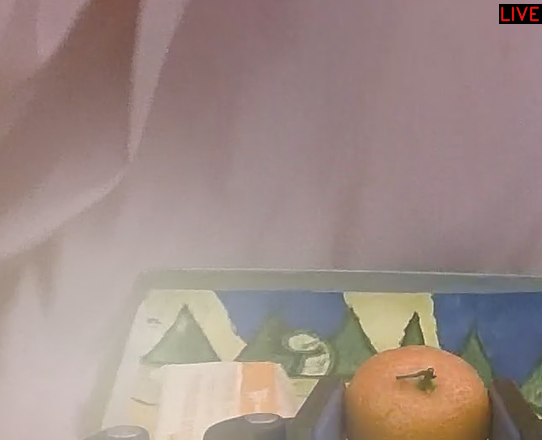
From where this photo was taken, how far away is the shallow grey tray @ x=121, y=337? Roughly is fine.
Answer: 32 cm.
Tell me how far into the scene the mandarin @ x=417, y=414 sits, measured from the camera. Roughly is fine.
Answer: 13 cm.
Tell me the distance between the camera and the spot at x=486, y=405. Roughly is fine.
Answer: 14 cm.
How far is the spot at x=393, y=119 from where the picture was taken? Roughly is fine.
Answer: 38 cm.
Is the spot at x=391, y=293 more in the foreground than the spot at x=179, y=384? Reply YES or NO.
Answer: NO.
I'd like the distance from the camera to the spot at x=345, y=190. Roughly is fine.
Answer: 40 cm.
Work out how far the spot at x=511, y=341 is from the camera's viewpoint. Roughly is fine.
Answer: 35 cm.
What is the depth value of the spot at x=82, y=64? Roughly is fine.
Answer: 30 cm.
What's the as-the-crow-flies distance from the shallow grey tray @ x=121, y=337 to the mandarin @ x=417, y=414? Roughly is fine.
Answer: 22 cm.
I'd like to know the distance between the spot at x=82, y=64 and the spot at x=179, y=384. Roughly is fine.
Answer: 16 cm.
